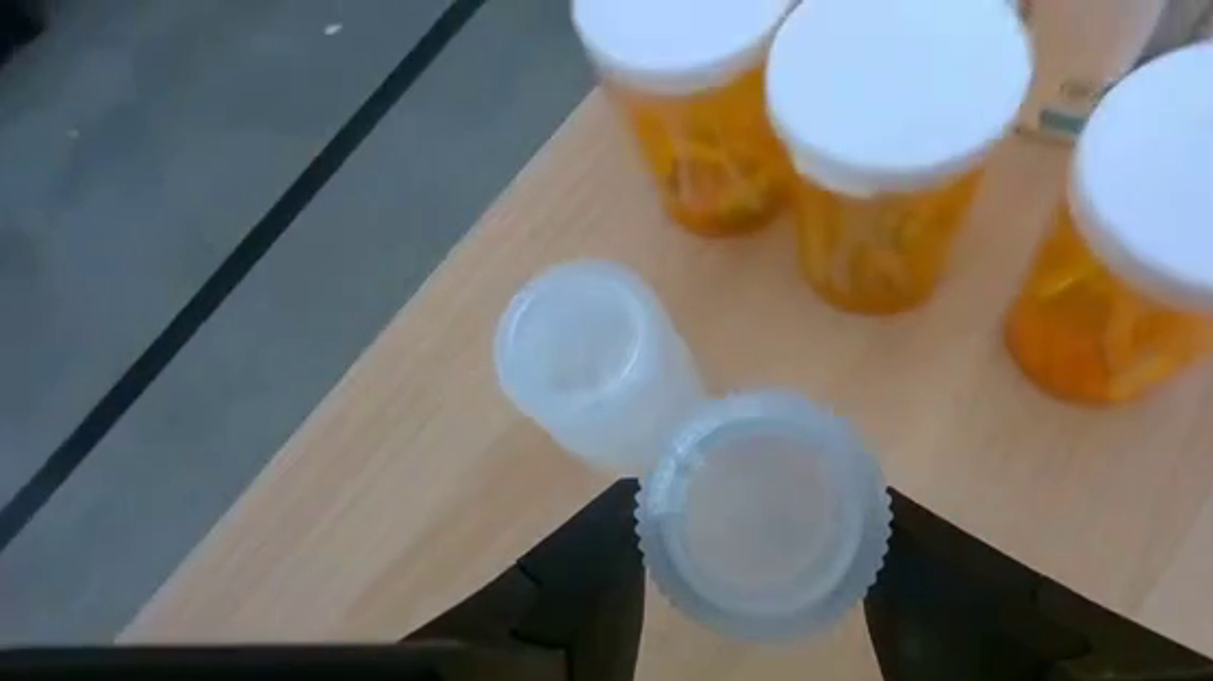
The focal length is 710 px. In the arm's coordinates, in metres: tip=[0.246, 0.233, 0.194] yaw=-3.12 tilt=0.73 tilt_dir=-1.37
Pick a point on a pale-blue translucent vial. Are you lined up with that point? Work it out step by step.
Pale-blue translucent vial: at (760, 515)
Spot straight below the gripper: (760, 519)
Offset right in the picture ~ 0.002 m
Offset up in the picture ~ -0.004 m
Picture right, in the arm's axes = (cos(yaw), sin(yaw)) = (cos(-3.12), sin(-3.12)) = (-1.000, -0.022)
Picture up, in the arm's axes = (-sin(yaw), cos(yaw)) = (0.022, -1.000)
Move = offset right * picture right + offset up * picture up = 0.002 * (-1.000, -0.022) + (-0.004) * (0.022, -1.000) = (-0.002, 0.004) m
New position = tip + move = (0.246, 0.233) + (-0.002, 0.004) = (0.244, 0.237) m
Distance to move = sqrt((-0.002)**2 + 0.004**2) = 0.004 m
Lined up (within 0.02 m)? 0.004 < 0.02, so yes
